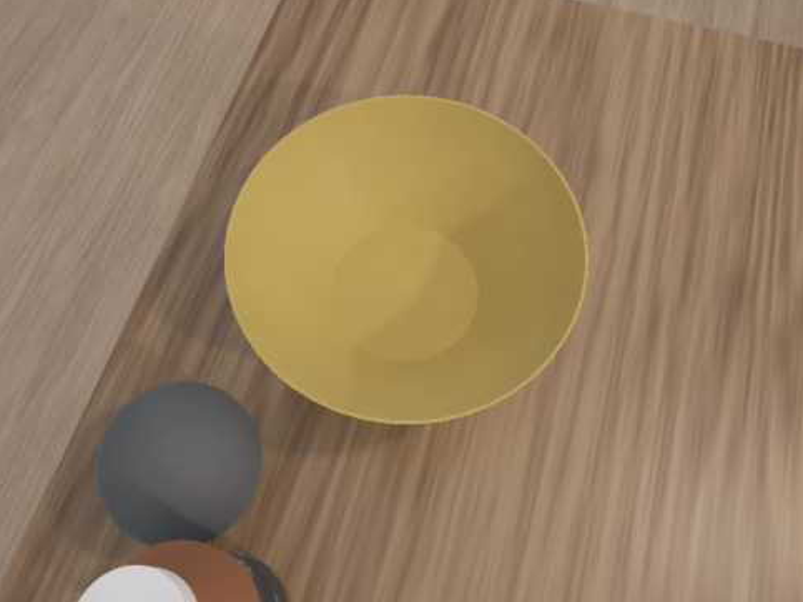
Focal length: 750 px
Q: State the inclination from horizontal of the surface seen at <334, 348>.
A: 48 deg
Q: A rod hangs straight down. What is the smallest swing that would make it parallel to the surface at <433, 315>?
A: 90 deg
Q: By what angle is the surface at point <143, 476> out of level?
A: 21 deg
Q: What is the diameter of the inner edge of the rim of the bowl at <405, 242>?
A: 15.2 cm
